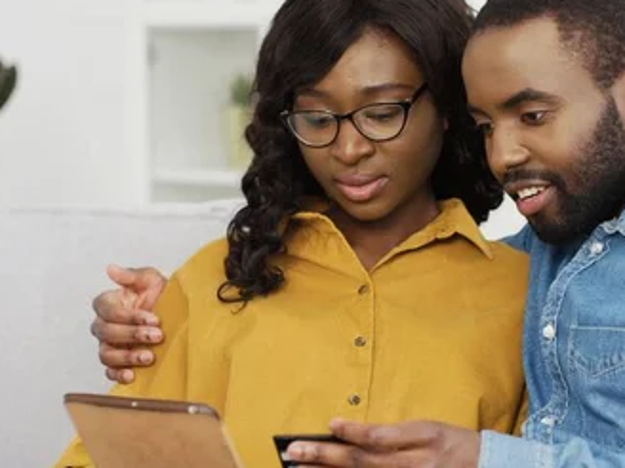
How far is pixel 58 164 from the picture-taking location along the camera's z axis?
4.57 metres

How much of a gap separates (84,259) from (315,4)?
63 cm

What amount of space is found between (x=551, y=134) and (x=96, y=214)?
0.91 m

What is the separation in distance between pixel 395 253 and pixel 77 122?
9.08 ft

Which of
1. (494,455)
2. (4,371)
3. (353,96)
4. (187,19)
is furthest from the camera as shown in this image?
(187,19)

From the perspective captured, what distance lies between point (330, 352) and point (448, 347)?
0.40ft

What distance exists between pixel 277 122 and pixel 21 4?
2.84 meters

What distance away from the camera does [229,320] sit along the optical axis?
6.06 feet

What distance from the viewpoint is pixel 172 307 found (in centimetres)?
192

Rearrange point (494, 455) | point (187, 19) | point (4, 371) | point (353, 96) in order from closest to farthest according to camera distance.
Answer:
point (494, 455) < point (353, 96) < point (4, 371) < point (187, 19)

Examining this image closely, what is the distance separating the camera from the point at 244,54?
14.1 feet

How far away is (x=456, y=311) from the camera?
184 cm

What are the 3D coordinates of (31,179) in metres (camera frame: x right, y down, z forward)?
(-0.73, -0.14, 4.59)

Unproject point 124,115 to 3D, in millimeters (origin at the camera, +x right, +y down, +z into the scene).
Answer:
(-472, -300, 4412)

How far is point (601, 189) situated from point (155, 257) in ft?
2.64

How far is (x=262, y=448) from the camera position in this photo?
5.90ft

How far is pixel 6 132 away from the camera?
181 inches

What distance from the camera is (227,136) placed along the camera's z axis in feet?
14.4

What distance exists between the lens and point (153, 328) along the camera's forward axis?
1897mm

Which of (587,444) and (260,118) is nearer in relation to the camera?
(587,444)

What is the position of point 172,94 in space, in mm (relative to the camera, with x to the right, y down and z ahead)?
(-356, -356, 4445)

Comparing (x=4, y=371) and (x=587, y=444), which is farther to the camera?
(x=4, y=371)

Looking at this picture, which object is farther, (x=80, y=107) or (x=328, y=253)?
(x=80, y=107)
